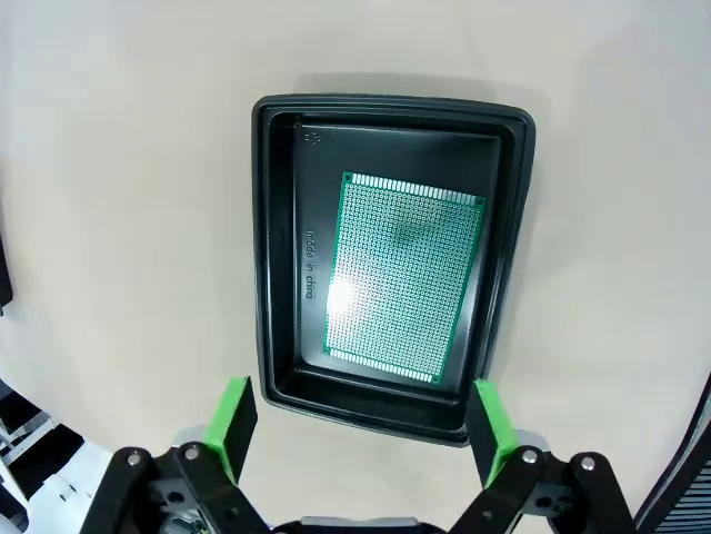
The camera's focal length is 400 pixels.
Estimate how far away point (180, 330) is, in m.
0.30
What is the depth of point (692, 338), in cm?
19.2
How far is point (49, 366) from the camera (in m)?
0.39
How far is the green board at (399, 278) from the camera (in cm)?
23.9
